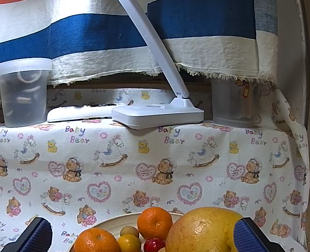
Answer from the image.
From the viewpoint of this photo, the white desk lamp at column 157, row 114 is 11.5 inches away.
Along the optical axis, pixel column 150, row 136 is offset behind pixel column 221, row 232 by 5.7 inches.
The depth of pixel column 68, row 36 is 12.1 inches.
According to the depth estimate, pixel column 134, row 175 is 11.8 inches from the camera.
